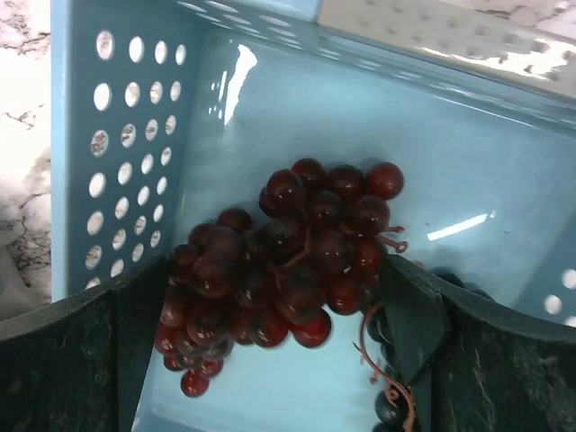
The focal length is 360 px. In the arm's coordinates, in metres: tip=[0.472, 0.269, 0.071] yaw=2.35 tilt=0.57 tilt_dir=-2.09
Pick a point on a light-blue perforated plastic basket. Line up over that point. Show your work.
Light-blue perforated plastic basket: at (186, 99)
Spot straight below the gripper: (273, 261)
Error right in the picture ~ -0.048 m
Error up in the picture ~ 0.064 m
Picture right, in the arm's axes = (cos(yaw), sin(yaw)) = (cos(2.35), sin(2.35)) = (-0.703, 0.711)
Picture up, in the arm's axes = (-sin(yaw), cos(yaw)) = (-0.711, -0.703)
Move = error right * picture right + error up * picture up = -0.048 * (-0.703, 0.711) + 0.064 * (-0.711, -0.703) = (-0.012, -0.079) m
Goal = tip + move = (0.472, 0.269) + (-0.012, -0.079) = (0.460, 0.190) m
Length of the move = sqrt((-0.012)**2 + (-0.079)**2) = 0.080 m
Already lined up (within 0.02 m)? 0.080 >= 0.02, so no
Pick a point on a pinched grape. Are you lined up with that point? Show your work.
Pinched grape: at (384, 179)
Spot straight below the gripper: (273, 261)
Error right in the picture ~ 0.046 m
Error up in the picture ~ 0.031 m
Picture right, in the arm's axes = (cos(yaw), sin(yaw)) = (cos(2.35), sin(2.35)) = (-0.703, 0.711)
Picture up, in the arm's axes = (-sin(yaw), cos(yaw)) = (-0.711, -0.703)
Move = error right * picture right + error up * picture up = 0.046 * (-0.703, 0.711) + 0.031 * (-0.711, -0.703) = (-0.054, 0.011) m
Goal = tip + move = (0.472, 0.269) + (-0.054, 0.011) = (0.418, 0.280) m
Length of the move = sqrt((-0.054)**2 + 0.011**2) = 0.055 m
Lined up (within 0.02 m)? 0.055 >= 0.02, so no
